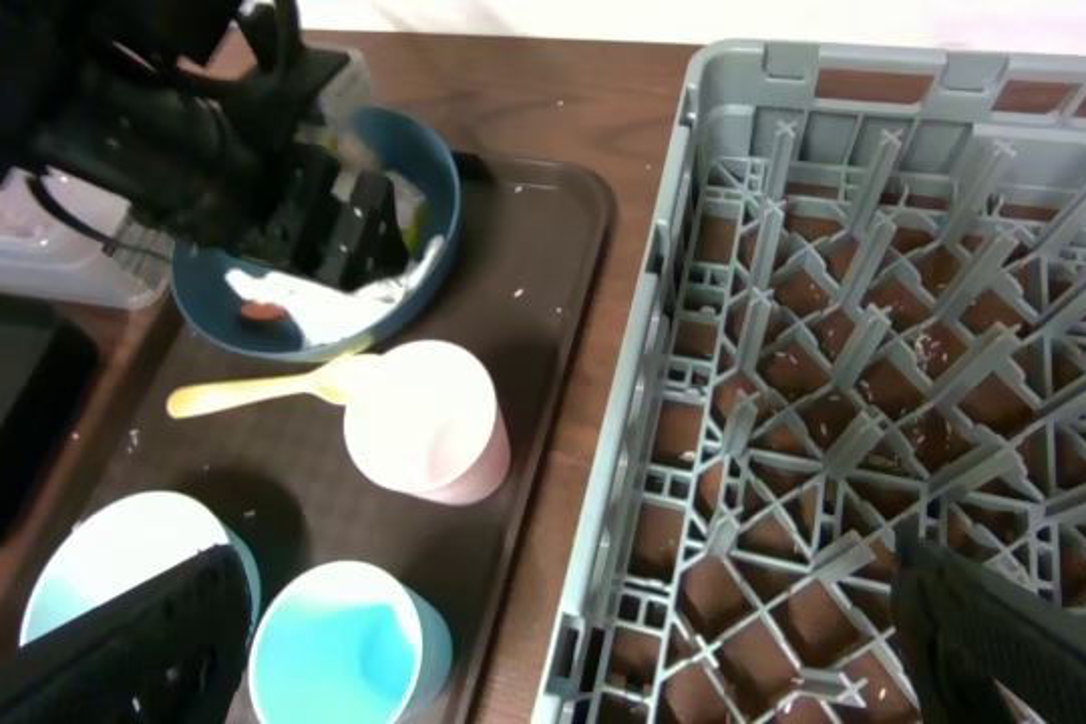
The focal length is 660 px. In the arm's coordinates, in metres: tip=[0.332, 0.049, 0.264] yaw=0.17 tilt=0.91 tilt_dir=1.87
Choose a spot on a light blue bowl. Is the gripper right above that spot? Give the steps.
Light blue bowl: pixel (350, 652)
Going straight down, the gripper lands at: (641, 664)
Gap right in the picture ≈ -0.151 m
Gap up in the picture ≈ 0.006 m
Picture right, in the arm's axes = (cos(yaw), sin(yaw)) = (cos(0.17), sin(0.17)) = (0.986, 0.169)
Picture up, in the arm's axes = (-sin(yaw), cos(yaw)) = (-0.169, 0.986)
Move = gap right × picture right + gap up × picture up = -0.151 × (0.986, 0.169) + 0.006 × (-0.169, 0.986) = (-0.150, -0.020) m
Goal = tip + move = (0.332, 0.049) + (-0.150, -0.020) = (0.182, 0.029) m
Length of the move = √((-0.150)² + (-0.020)²) = 0.151 m
Lined up (within 0.02 m)? 0.151 ≥ 0.02, so no
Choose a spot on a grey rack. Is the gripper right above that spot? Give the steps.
Grey rack: pixel (914, 350)
Going straight down, the gripper lands at: (641, 664)
Gap right in the picture ≈ 0.163 m
Gap up in the picture ≈ 0.162 m
Picture right, in the arm's axes = (cos(yaw), sin(yaw)) = (cos(0.17), sin(0.17)) = (0.986, 0.169)
Picture up, in the arm's axes = (-sin(yaw), cos(yaw)) = (-0.169, 0.986)
Move = gap right × picture right + gap up × picture up = 0.163 × (0.986, 0.169) + 0.162 × (-0.169, 0.986) = (0.133, 0.187) m
Goal = tip + move = (0.332, 0.049) + (0.133, 0.187) = (0.465, 0.236) m
Length of the move = √(0.133² + 0.187²) = 0.229 m
Lined up (within 0.02 m)? 0.229 ≥ 0.02, so no
